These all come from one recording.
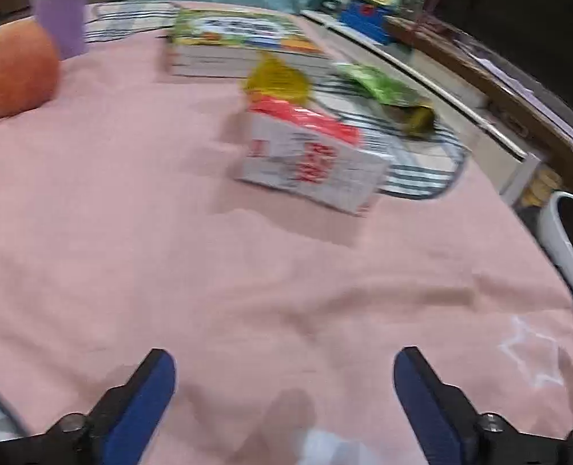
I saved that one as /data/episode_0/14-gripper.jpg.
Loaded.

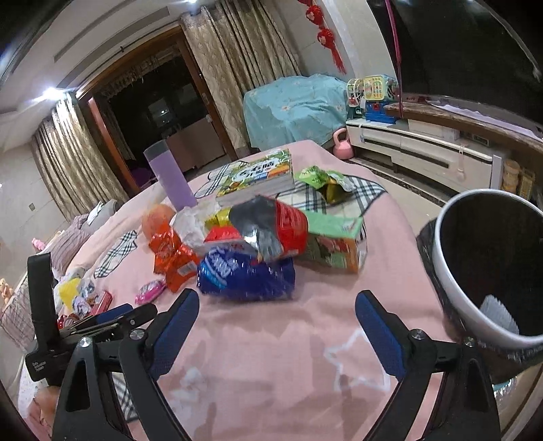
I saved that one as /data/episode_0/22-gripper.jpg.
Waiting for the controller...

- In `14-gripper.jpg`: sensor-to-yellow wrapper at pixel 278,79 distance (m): 0.242
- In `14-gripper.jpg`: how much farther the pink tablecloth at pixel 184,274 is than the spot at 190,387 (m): 0.036
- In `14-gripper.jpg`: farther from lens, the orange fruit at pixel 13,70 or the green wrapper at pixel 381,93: green wrapper
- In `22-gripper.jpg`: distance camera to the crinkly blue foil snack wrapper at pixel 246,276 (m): 0.191
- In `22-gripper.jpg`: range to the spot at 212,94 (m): 1.870
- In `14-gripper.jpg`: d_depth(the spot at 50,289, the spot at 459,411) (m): 0.064
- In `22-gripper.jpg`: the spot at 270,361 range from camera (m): 0.154
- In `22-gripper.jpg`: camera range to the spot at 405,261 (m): 0.176
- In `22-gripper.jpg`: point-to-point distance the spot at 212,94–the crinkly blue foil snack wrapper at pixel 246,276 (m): 2.399
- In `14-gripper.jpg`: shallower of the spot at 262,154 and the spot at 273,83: spot at 262,154
